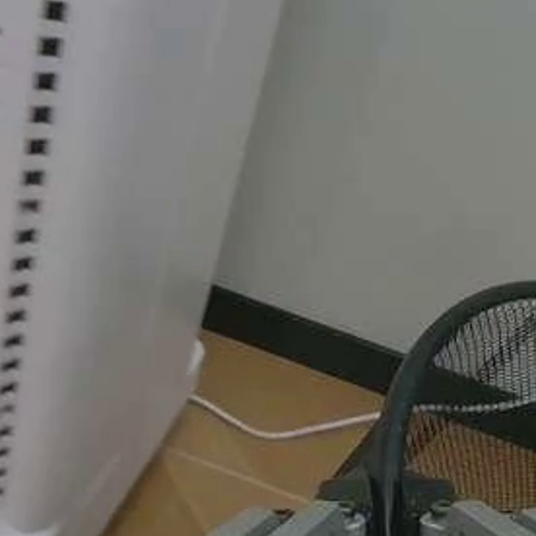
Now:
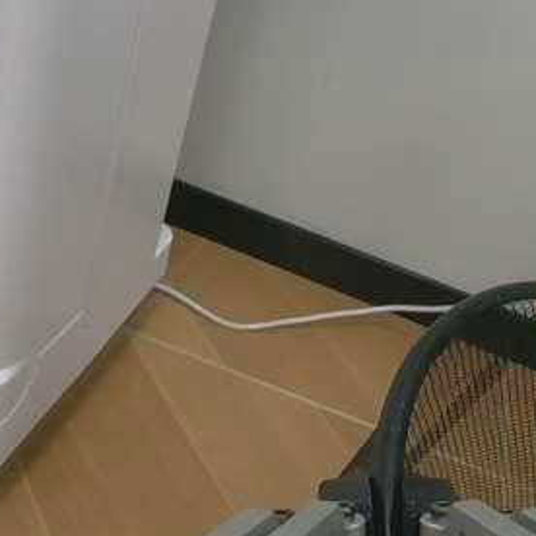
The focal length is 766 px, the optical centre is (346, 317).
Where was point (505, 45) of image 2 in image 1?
[533, 146]
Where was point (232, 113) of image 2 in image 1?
[258, 216]
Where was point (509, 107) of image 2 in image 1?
out of view
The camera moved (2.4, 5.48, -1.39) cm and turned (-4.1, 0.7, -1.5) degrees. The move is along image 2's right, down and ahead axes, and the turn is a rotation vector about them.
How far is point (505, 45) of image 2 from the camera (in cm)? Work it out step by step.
In image 1: (533, 146)
Lens distortion: small
Corrected for the turn = (533, 146) rotated by (4.1, -0.7, 1.5) degrees = (532, 93)
Shift in y = 93 - 45 = 48 px
Pixels from centre = 93 - 317 = -224 px
Depth = (focal length * move down - pixels from centre * move ahead) / shift = (766 * 5.48 - (-224) * (-1.39)) / 48 = (4197.68 - 311.36) / 48 = 3886.32 / 48 = 81.0 cm
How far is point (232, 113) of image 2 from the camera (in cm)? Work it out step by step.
In image 1: (258, 216)
Lens distortion: small
Corrected for the turn = (258, 216) rotated by (4.1, -0.7, 1.5) degrees = (251, 157)
Shift in y = 157 - 113 = 44 px
Pixels from centre = 157 - 317 = -160 px
Depth = (focal length * move down - pixels from centre * move ahead) / shift = (766 * 5.48 - (-160) * (-1.39)) / 44 = (4197.68 - 222.4) / 44 = 3975.28 / 44 = 90.3 cm
